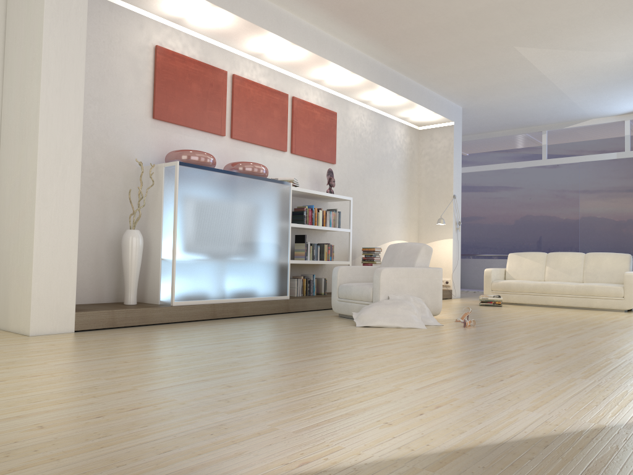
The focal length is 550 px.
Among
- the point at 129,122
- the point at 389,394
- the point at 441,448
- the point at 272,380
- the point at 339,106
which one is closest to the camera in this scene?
the point at 441,448

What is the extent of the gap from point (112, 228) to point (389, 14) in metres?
4.03

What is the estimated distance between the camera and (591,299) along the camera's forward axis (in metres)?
7.95

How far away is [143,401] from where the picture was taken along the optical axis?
235 centimetres

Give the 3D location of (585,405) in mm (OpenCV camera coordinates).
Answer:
(1197, 748, 2444)

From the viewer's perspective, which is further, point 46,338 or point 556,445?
point 46,338

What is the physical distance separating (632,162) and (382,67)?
5.70 m

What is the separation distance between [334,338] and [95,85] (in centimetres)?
339

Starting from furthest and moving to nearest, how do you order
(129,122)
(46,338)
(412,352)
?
(129,122), (46,338), (412,352)

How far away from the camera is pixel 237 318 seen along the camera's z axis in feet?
18.9

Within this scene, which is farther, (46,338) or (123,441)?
(46,338)

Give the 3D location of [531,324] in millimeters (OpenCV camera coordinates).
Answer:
(2288, 923, 5823)

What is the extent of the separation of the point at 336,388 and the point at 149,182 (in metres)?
3.65

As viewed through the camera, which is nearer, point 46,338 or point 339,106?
point 46,338

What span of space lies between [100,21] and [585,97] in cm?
800

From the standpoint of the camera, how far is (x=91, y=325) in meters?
4.57

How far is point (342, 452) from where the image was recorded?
5.81 feet

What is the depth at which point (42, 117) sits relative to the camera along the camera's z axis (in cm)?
427

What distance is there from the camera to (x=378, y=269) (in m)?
5.61

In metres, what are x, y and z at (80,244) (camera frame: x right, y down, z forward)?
(-2.25, 0.07, 5.23)

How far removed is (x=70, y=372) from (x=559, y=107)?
9840mm

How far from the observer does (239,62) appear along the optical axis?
22.5 feet

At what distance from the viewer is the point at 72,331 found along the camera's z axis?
14.5ft
